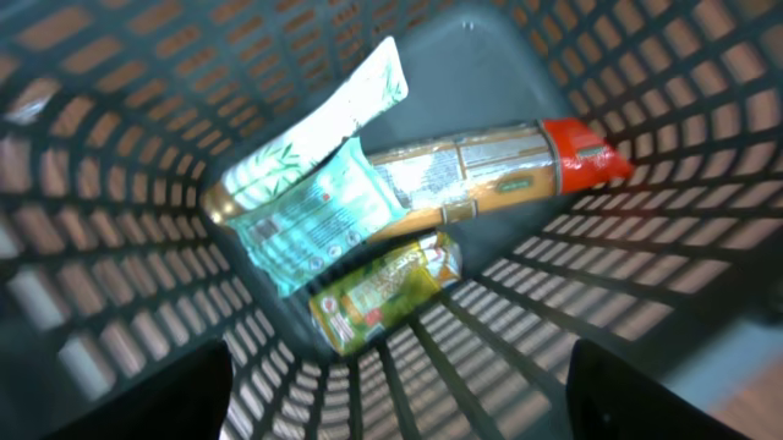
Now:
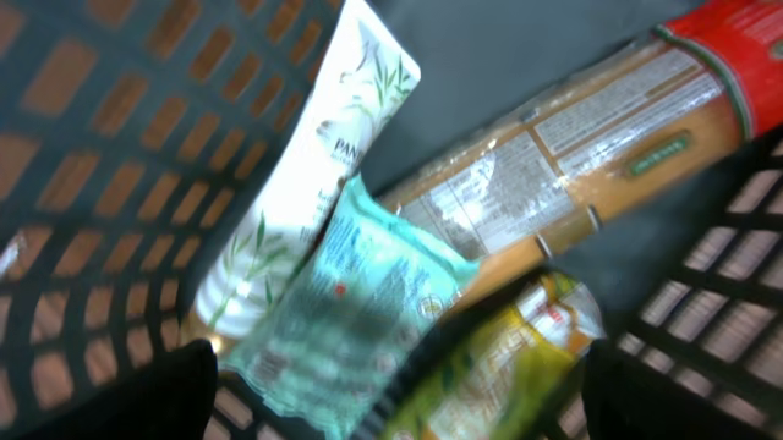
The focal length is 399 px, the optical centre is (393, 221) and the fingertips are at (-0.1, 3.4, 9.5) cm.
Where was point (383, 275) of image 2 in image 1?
[353, 198]
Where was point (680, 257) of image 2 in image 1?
[511, 247]
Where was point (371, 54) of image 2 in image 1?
[386, 73]
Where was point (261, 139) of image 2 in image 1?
[298, 93]
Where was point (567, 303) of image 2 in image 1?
[445, 249]
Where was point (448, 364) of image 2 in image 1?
[370, 264]
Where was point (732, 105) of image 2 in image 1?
[554, 173]
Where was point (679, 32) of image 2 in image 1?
[546, 127]
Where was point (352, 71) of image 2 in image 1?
[373, 78]
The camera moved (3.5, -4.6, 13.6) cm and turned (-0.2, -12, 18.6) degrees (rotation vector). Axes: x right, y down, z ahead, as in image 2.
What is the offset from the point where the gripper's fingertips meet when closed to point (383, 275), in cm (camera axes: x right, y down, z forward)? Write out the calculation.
Match in image 1: (353, 198)
Lens distortion: small
Without the rotation = (353, 198) rotated by (0.2, 12, -18.6) degrees = (430, 197)
Disparity in y = 197 - 275 = -78 px
Pixels from centre = 197 - 221 = -24 px
Depth = (focal length * move down - pixels from centre * move ahead) / disparity = (399 * (-4.6) - (-24) * 13.6) / (-78) = (-1835.4 - (-326.4)) / (-78) = -1509 / (-78) = 19.3 cm
Right of the camera = (x - centre x) * depth / focal length = (383 - 393) * 19.3 / 399 = -0.5 cm
Down from the camera = (y - centre y) * depth / focal length = (275 - 221) * 19.3 / 399 = 2.6 cm
Offset = (right, down, depth) - fingertips = (-0.5, 2.6, 19.3) - (-0.1, 3.4, 9.5) = (-0.4, -0.8, 9.8) cm
Between the fingers? no
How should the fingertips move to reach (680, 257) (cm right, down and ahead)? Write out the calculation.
Match in image 1: (511, 247)
Lens distortion: small
Without the rotation = (511, 247) rotated by (0.2, 12, -18.6) degrees = (610, 191)
Disparity in x = 610 - 680 = -70 px
Pixels from centre = 610 - 393 = 217 px
Depth = (focal length * move right - pixels from centre * move ahead) / disparity = (399 * 3.5 - 217 * 13.6) / (-70) = (1396.5 - 2951.2) / (-70) = -1554.7 / (-70) = 22.2 cm
Right of the camera ~ 16.3 cm
Down from the camera ~ 2.0 cm
Offset = (right, down, depth) - fingertips = (16.3, 2.0, 22.2) - (-0.1, 3.4, 9.5) = (16.4, -1.4, 12.7) cm
Between the fingers? no
